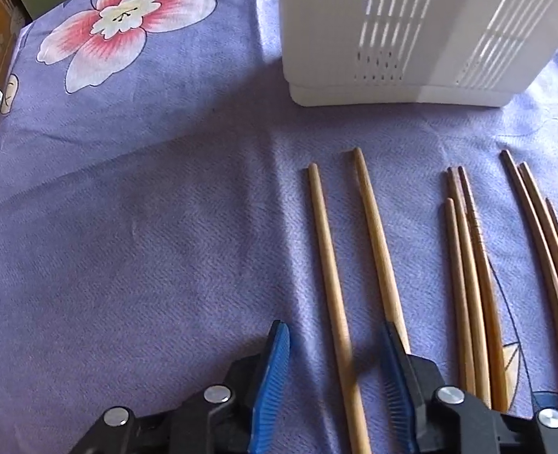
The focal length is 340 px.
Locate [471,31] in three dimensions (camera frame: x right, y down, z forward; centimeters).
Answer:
(7.5, -8.4, 10.6)

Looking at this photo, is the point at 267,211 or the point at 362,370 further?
the point at 267,211

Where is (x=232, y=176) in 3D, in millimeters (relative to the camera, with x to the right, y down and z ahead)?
(-22, -23, 151)

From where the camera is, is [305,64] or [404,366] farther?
[305,64]

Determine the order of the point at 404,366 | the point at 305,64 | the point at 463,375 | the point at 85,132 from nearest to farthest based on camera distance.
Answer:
the point at 404,366 → the point at 463,375 → the point at 305,64 → the point at 85,132

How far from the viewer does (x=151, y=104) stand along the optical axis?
0.564 ft

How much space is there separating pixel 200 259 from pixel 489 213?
134mm

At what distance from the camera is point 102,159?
0.531ft

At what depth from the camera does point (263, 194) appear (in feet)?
0.482

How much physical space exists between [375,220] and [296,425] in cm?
8.9

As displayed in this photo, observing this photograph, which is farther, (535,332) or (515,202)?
(515,202)

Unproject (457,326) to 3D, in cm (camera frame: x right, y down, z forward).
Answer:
(7.3, 4.1, 12.0)

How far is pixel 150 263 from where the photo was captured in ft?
0.460

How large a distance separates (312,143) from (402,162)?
43 mm

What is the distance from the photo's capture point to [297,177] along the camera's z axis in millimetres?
149

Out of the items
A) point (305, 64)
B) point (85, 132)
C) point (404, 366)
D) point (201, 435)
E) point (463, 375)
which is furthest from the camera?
point (85, 132)

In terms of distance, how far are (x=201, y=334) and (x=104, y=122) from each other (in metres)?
0.132

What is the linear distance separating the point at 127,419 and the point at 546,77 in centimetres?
29.5

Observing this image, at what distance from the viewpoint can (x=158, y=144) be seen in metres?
0.161

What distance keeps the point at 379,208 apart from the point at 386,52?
6.8cm

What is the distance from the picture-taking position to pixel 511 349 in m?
0.115

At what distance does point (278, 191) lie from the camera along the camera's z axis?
0.147 meters

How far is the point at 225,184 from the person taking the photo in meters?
0.150
